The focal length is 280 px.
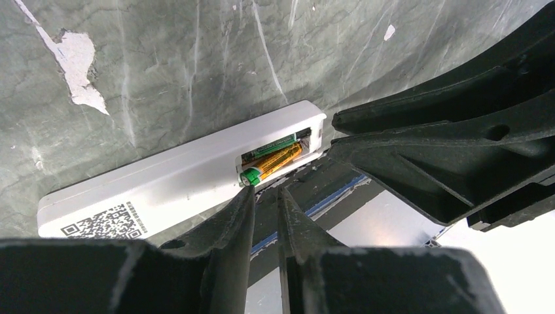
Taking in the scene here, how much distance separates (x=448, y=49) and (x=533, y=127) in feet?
0.50

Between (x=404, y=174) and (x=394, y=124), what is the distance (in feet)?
0.11

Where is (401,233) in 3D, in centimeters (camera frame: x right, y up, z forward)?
(21.3, -12.9, 48.1)

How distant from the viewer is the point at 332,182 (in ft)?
0.84

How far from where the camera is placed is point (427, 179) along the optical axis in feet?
0.52

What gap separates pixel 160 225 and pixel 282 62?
4.23 inches

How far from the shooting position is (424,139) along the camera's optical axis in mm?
138

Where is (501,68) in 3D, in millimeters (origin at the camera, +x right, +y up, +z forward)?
(111, 45, 138)

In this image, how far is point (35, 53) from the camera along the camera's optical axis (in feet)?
0.32

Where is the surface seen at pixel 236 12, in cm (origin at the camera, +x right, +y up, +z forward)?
(-1.8, 6.5, 12.5)

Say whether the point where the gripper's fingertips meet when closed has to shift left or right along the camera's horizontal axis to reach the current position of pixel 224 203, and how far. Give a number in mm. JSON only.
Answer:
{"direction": "left", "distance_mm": 30}

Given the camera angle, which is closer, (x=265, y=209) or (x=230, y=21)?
(x=230, y=21)

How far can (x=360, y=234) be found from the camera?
1.214 feet

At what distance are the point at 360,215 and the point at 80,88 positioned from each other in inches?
11.62

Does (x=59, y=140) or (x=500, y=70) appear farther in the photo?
(x=500, y=70)

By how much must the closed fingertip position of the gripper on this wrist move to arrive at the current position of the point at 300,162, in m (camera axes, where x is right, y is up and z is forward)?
(0.021, 0.015, 0.028)

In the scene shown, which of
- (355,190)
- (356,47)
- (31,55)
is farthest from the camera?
(355,190)

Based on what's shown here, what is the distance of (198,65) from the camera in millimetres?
130

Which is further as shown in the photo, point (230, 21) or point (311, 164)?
point (311, 164)

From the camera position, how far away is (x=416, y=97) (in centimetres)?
15.9

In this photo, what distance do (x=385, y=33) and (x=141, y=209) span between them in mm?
179

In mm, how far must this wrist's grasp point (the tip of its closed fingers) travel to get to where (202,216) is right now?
65

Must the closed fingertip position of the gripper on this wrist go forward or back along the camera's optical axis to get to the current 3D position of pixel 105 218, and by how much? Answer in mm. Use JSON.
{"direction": "back", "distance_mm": 24}

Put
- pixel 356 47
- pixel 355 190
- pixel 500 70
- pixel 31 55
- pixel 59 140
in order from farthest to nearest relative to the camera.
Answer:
pixel 355 190 → pixel 356 47 → pixel 500 70 → pixel 59 140 → pixel 31 55

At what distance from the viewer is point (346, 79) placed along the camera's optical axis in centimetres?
18.9

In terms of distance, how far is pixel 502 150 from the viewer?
132 mm

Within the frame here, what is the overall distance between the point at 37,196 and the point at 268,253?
18.0cm
